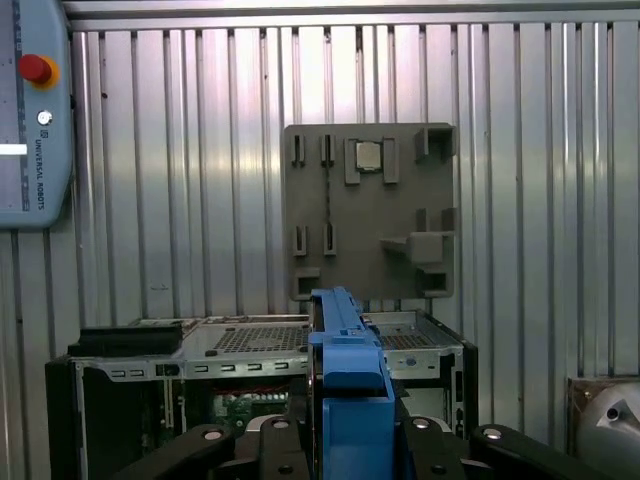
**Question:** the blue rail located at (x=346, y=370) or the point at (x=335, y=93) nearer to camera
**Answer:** The blue rail located at (x=346, y=370) is nearer.

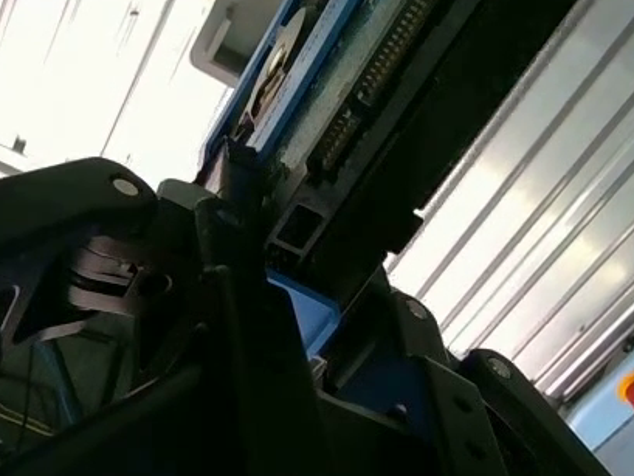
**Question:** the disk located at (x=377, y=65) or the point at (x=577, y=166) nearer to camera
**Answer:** The disk located at (x=377, y=65) is nearer.

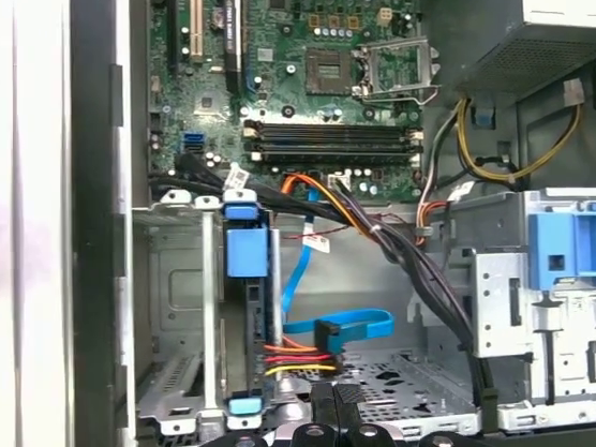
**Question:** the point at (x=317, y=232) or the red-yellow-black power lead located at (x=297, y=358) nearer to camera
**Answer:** The red-yellow-black power lead located at (x=297, y=358) is nearer.

